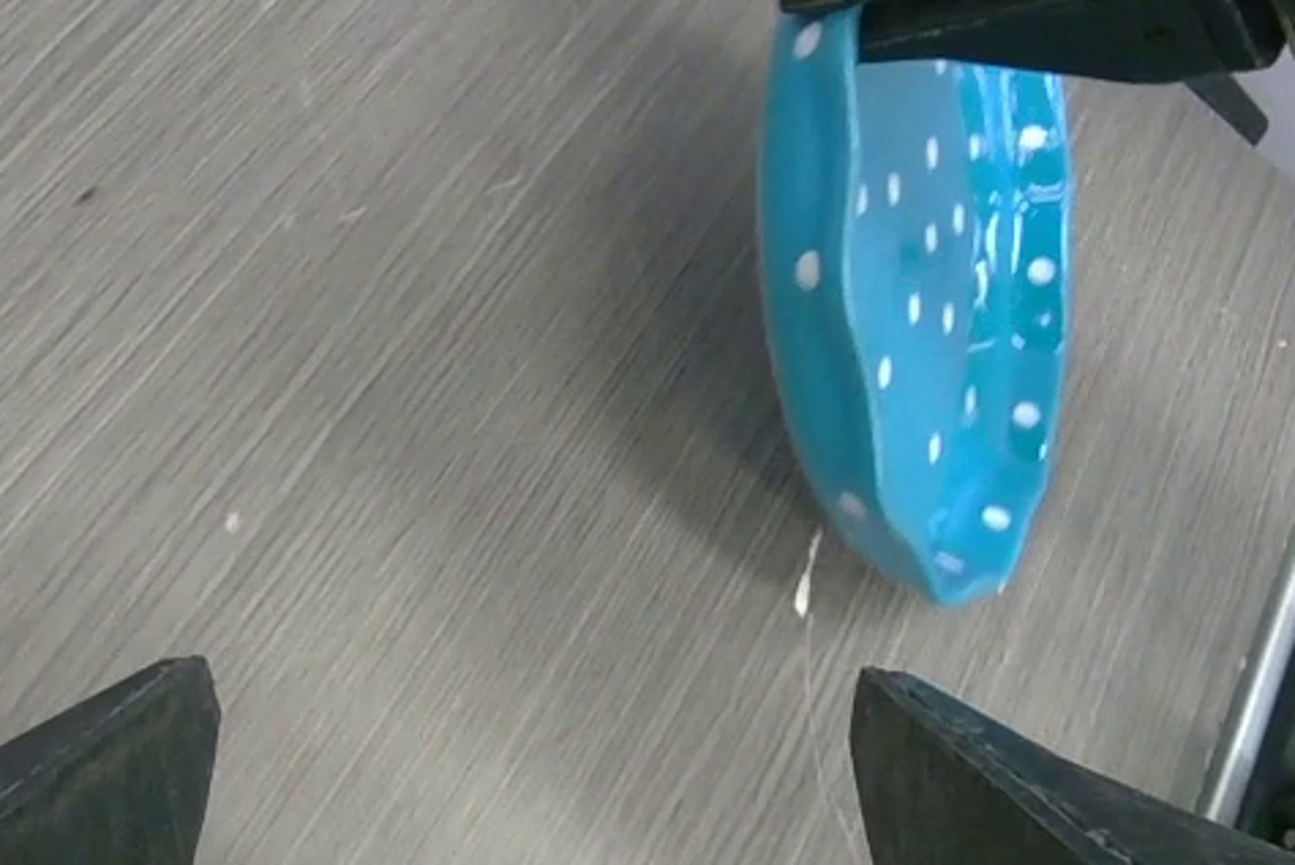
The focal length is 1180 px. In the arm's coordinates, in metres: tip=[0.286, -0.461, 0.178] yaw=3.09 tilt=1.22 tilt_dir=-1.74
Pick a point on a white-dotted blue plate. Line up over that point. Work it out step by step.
White-dotted blue plate: at (914, 162)
Where the gripper would land: (340, 821)
Gap right in the picture ≈ 0.134 m
Gap up in the picture ≈ 0.172 m
Picture right, in the arm's axes = (cos(yaw), sin(yaw)) = (cos(3.09), sin(3.09)) = (-0.999, 0.052)
Picture up, in the arm's axes = (-sin(yaw), cos(yaw)) = (-0.052, -0.999)
Move = gap right · picture right + gap up · picture up = 0.134 · (-0.999, 0.052) + 0.172 · (-0.052, -0.999) = (-0.143, -0.165) m
Goal = tip + move = (0.286, -0.461) + (-0.143, -0.165) = (0.143, -0.626) m
Length of the move = √((-0.143)² + (-0.165)²) = 0.218 m
Already lined up (within 0.02 m)? 0.218 ≥ 0.02, so no
